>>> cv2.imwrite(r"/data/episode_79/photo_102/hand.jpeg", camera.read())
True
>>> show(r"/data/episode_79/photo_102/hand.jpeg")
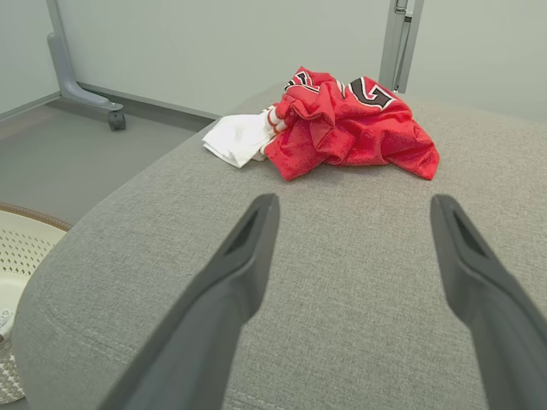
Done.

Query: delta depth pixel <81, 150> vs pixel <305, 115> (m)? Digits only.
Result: 0.82
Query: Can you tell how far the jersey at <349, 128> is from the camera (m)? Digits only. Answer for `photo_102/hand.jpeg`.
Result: 0.33
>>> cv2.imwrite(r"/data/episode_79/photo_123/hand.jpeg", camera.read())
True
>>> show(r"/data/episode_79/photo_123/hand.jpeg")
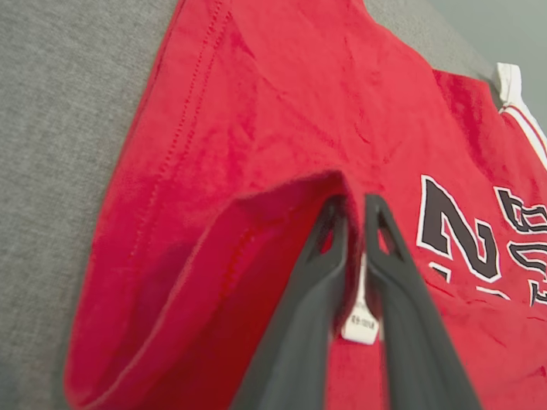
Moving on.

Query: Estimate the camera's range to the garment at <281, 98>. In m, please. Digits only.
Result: 0.16
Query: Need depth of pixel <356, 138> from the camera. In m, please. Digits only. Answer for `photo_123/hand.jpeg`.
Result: 0.18
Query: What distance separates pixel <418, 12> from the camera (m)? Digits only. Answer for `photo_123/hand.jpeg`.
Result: 0.29
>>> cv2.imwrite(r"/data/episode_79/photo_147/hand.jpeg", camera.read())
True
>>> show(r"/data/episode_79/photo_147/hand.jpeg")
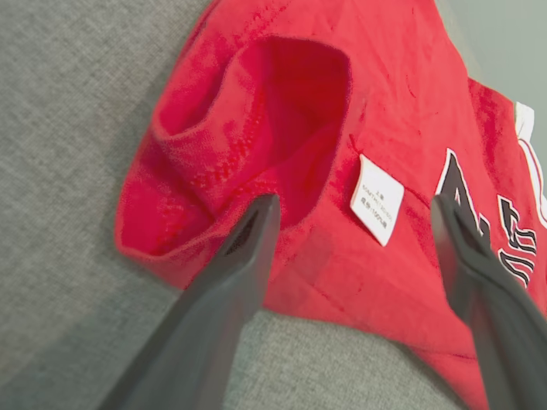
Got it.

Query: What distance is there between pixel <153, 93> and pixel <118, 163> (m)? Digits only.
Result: 0.02
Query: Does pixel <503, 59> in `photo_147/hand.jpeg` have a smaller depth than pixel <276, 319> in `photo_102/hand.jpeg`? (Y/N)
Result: N
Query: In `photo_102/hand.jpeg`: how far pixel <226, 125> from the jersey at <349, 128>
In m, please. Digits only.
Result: 0.14
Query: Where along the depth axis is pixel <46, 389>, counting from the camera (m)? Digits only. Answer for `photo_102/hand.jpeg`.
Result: 0.29
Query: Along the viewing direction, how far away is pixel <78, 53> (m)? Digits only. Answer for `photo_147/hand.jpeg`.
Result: 0.10
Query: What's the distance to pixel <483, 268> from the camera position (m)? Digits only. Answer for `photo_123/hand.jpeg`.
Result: 0.20
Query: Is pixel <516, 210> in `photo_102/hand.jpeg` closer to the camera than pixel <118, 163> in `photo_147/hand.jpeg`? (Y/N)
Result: N
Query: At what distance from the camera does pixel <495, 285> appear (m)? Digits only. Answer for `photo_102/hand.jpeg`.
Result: 0.07
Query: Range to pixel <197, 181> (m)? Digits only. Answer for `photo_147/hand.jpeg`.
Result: 0.11
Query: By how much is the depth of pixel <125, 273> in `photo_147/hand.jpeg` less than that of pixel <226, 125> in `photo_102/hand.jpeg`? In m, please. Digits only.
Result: 0.30
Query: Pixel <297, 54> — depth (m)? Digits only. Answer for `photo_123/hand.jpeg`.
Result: 0.17
